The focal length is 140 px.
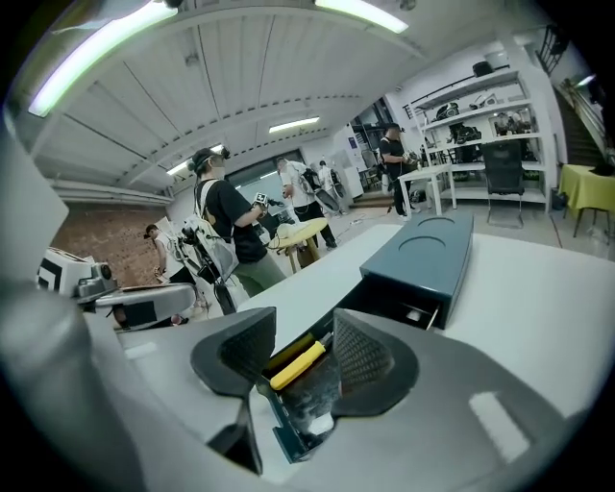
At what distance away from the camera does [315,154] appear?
14.156ft

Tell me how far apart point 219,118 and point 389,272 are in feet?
10.629

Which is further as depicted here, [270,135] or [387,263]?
[270,135]

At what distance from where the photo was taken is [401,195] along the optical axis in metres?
2.142

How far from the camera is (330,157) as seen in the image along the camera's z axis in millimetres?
4268

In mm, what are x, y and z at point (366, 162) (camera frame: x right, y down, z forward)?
(2296, -3052, 4976)

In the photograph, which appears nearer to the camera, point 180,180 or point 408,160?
point 408,160

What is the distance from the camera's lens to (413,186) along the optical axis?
2.871 metres

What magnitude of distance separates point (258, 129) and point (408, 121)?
7007mm

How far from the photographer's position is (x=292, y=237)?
4.025 feet

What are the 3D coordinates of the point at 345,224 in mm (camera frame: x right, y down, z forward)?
(906, -416, 3346)

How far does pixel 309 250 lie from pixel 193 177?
4384 millimetres

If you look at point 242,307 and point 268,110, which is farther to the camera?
point 268,110

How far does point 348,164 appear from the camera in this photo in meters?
4.477

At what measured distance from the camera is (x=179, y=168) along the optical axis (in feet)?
6.870

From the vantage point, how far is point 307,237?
3.616 feet

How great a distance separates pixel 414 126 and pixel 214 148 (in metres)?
8.359
